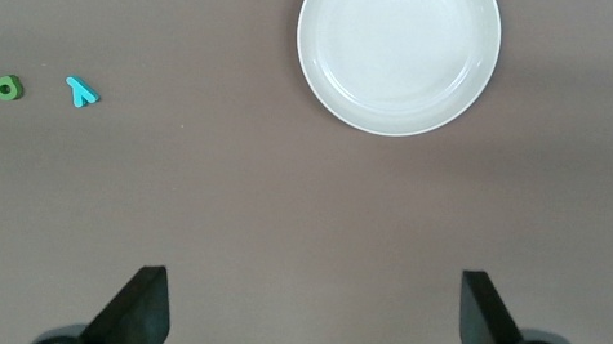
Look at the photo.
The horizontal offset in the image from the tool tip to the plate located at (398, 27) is 2.4 inches right.
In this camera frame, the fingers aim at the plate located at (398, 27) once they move up.
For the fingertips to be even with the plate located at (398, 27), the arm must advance 13.7 inches.
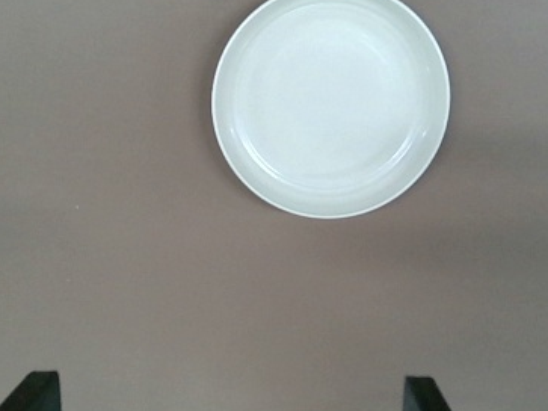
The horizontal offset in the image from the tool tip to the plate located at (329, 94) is 2.4 inches right.
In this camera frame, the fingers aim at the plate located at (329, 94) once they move up.
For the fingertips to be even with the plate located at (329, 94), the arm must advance 13.7 inches.
